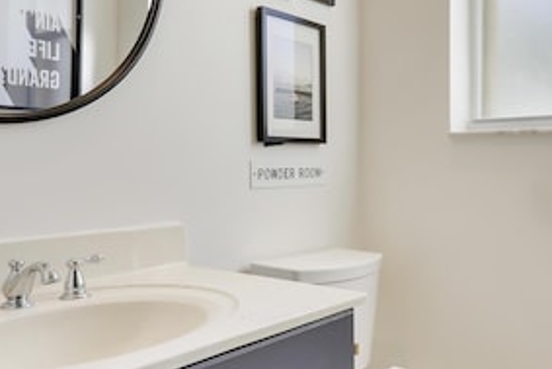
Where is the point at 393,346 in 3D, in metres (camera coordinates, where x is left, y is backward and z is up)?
(-0.41, -1.96, -0.56)

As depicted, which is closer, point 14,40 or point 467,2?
point 14,40

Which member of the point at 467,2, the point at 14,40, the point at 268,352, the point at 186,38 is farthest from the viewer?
the point at 467,2

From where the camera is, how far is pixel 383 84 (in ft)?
6.40

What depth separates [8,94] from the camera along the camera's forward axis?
1.07 metres

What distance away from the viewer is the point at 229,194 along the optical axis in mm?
1489

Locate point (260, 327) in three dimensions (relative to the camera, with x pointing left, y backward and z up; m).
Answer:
(0.02, -0.82, -0.20)

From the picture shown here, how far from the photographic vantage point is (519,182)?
1.67 metres

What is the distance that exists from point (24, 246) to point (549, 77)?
154 centimetres

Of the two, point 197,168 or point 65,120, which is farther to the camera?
point 197,168

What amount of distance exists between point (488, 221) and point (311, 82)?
70 centimetres

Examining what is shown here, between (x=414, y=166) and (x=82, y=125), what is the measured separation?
44.1 inches

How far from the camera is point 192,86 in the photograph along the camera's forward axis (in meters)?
1.39

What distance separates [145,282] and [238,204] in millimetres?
417

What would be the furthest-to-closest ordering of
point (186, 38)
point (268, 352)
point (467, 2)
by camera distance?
1. point (467, 2)
2. point (186, 38)
3. point (268, 352)

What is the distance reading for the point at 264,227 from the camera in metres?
1.60

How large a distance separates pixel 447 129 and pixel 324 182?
436 millimetres

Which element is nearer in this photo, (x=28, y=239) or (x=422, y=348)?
(x=28, y=239)

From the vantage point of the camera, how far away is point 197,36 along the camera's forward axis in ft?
4.58

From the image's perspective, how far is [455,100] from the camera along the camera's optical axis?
1.81 m

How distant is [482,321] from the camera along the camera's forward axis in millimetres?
1766

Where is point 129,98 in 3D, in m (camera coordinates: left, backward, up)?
(0.32, -1.27, 0.19)

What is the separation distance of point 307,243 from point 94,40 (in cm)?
89
